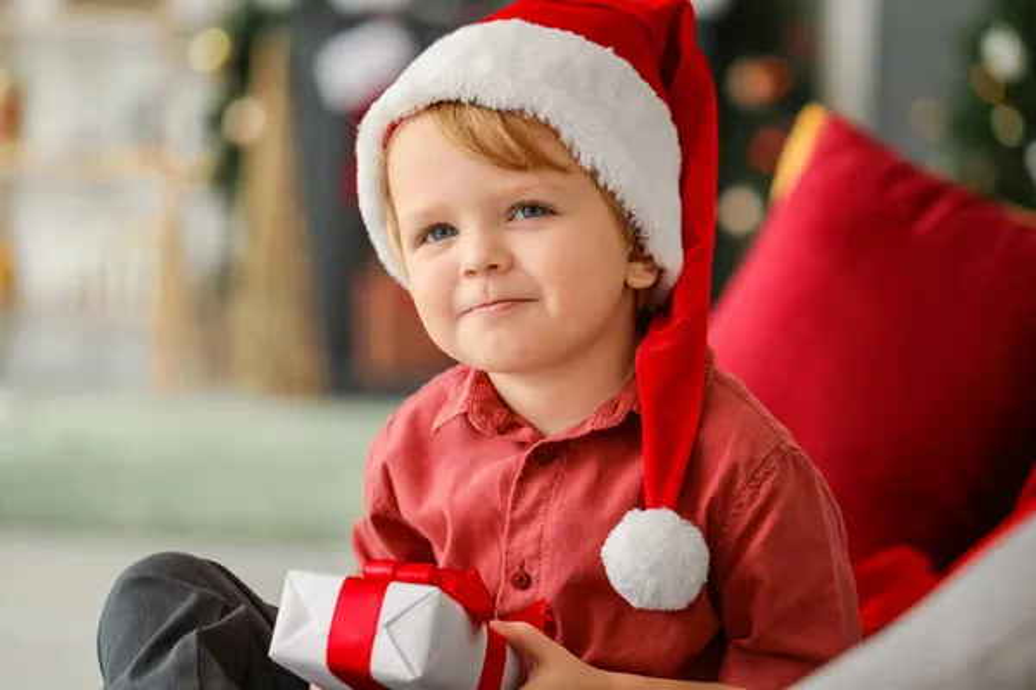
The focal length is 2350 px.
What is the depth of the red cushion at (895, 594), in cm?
151.4
